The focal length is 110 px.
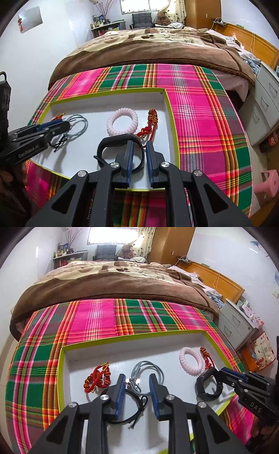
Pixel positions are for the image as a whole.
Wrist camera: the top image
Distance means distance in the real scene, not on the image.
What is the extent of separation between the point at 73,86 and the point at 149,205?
14.32 inches

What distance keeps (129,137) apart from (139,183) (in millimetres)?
63

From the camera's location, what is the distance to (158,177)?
0.227 feet

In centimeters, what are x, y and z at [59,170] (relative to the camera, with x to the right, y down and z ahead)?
(-14.0, 9.3, 13.2)

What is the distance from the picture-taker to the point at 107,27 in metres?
1.802

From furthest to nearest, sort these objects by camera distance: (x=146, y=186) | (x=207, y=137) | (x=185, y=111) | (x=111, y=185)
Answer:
(x=185, y=111)
(x=207, y=137)
(x=146, y=186)
(x=111, y=185)

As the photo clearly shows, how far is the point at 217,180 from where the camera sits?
0.328 feet

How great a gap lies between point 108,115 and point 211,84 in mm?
259

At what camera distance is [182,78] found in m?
0.240

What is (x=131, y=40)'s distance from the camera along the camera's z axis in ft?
2.332

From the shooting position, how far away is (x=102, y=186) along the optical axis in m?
0.053

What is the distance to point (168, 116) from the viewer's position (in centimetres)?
16.0

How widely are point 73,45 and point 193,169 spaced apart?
2.274m

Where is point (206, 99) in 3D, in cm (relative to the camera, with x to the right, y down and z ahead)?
(14.1, -3.7, 19.1)

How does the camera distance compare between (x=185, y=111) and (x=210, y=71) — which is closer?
(x=185, y=111)

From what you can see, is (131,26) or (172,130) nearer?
(172,130)

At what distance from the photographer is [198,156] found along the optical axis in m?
0.129

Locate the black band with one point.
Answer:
(111, 141)
